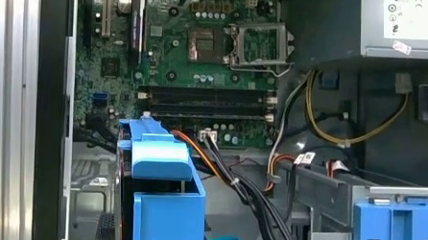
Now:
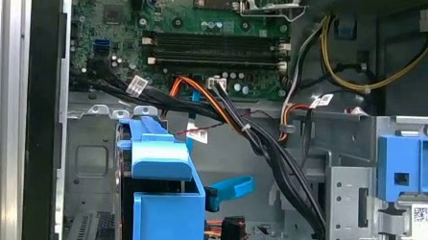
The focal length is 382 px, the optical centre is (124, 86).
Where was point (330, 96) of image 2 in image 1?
[312, 154]
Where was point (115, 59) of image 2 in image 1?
[112, 111]
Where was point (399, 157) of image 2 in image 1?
[372, 225]
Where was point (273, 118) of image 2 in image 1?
[261, 165]
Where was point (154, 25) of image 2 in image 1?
[150, 78]
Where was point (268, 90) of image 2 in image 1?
[256, 139]
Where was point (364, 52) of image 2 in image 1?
[346, 102]
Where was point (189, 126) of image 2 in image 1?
hidden
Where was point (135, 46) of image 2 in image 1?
[131, 98]
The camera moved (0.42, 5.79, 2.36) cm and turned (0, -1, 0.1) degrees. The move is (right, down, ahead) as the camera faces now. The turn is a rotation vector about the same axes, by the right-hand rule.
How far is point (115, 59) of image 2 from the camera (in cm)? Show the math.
Same point in image 1: (112, 111)
Lens distortion: small
With the camera's turn undone = (112, 111) rotated by (0, 1, -0.1) degrees = (119, 111)
Parallax in y = 111 - 59 = 52 px
Pixels from centre = 111 - 86 = 25 px
Depth = (focal length * move down - pixels from centre * move ahead) / parallax = (382 * 5.79 - 25 * 2.36) / 52 = (2211.78 - 59) / 52 = 2152.78 / 52 = 41.4 cm
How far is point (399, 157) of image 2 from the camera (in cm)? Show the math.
Same point in image 1: (372, 225)
Lens distortion: too large to triangulate
Depth by eye ≈ 26.4 cm
